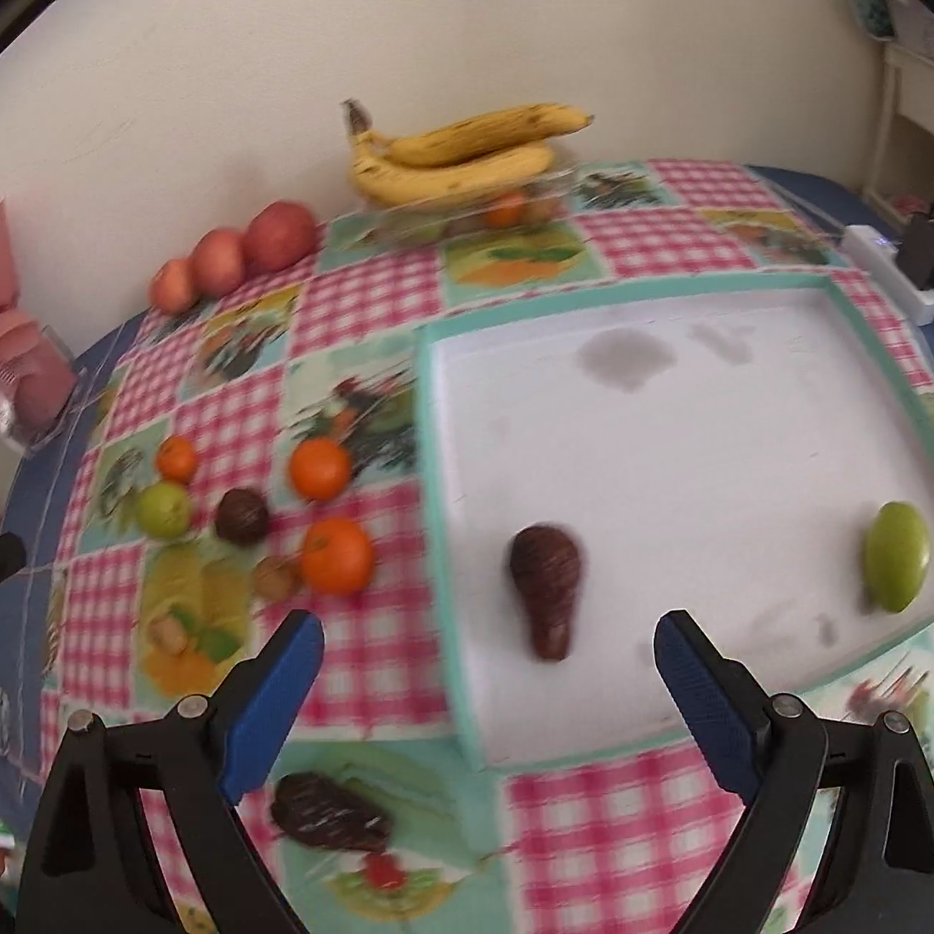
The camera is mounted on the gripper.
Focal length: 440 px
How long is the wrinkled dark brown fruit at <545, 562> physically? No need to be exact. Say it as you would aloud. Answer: five centimetres
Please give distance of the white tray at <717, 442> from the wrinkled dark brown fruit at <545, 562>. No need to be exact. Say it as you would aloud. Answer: twelve centimetres
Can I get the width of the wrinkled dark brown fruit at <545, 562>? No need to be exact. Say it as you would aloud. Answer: two centimetres
